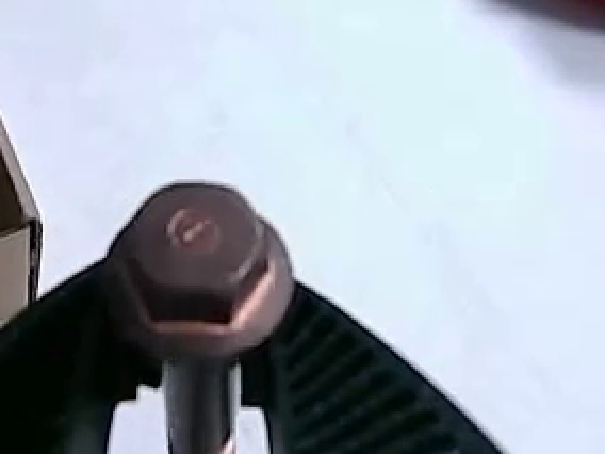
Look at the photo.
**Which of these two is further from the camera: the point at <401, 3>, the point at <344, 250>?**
The point at <401, 3>

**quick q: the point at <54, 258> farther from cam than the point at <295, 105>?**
No

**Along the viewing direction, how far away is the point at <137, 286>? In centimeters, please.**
11.7 centimetres

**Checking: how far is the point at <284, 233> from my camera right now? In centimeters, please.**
36.2 centimetres

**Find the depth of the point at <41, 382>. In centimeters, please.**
10.3 centimetres

